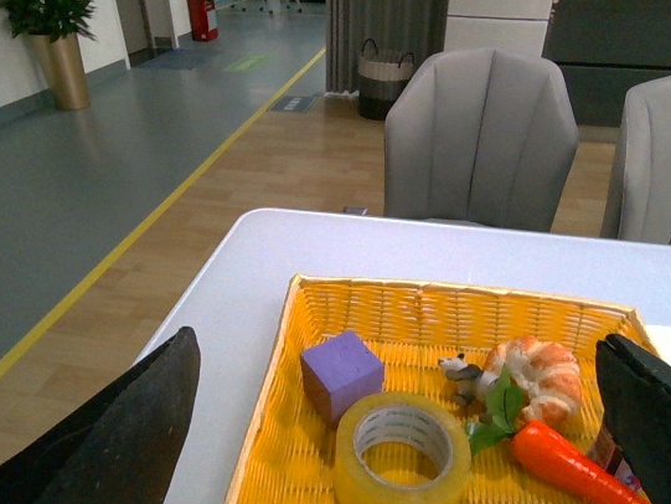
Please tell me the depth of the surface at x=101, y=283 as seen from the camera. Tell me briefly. Looks like 1.938 metres.
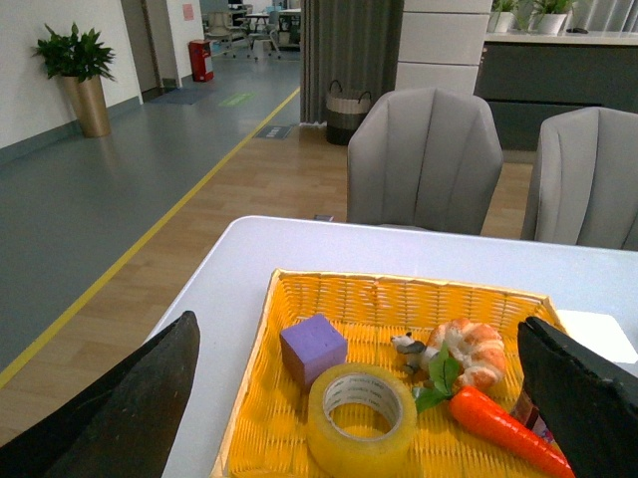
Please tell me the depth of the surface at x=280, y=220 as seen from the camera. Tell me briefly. Looks like 0.876 metres.
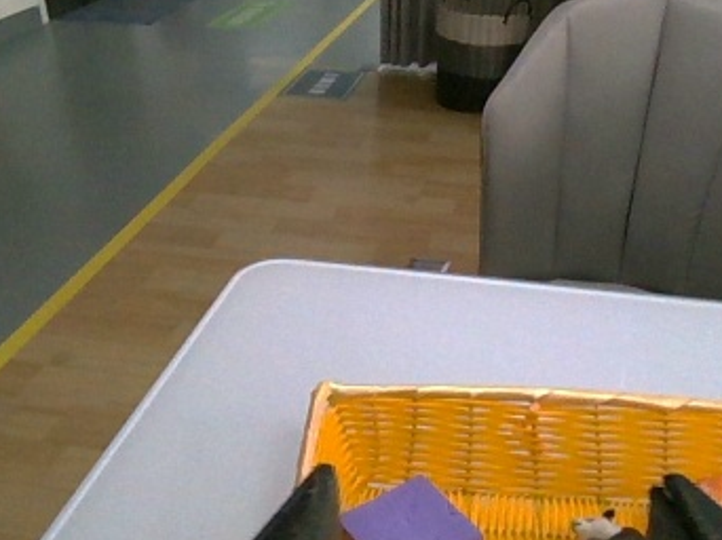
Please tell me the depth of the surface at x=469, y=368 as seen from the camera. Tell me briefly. Looks like 0.711 metres.
